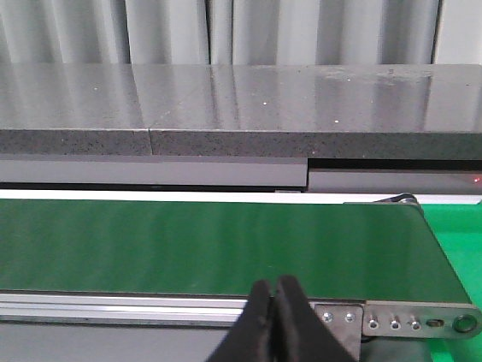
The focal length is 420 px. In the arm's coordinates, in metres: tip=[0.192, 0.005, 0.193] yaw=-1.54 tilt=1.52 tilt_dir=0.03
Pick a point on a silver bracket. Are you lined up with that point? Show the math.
Silver bracket: pixel (402, 321)
Where the gripper would land if lowered vertically: below the picture
Offset right in the picture ≈ 0.087 m
Offset up in the picture ≈ 0.139 m
Picture right, in the arm's axes = (cos(yaw), sin(yaw)) = (cos(-1.54), sin(-1.54)) = (0.031, -1.000)
Picture up, in the arm's axes = (-sin(yaw), cos(yaw)) = (1.000, 0.031)
Move = offset right * picture right + offset up * picture up = 0.087 * (0.031, -1.000) + 0.139 * (1.000, 0.031) = (0.142, -0.083) m
Target = tip + move = (0.192, 0.005) + (0.142, -0.083) = (0.334, -0.078) m
Distance to move = sqrt(0.142^2 + (-0.083)^2) = 0.164 m
Lined up (within 0.02 m)? 0.164 >= 0.02, so no
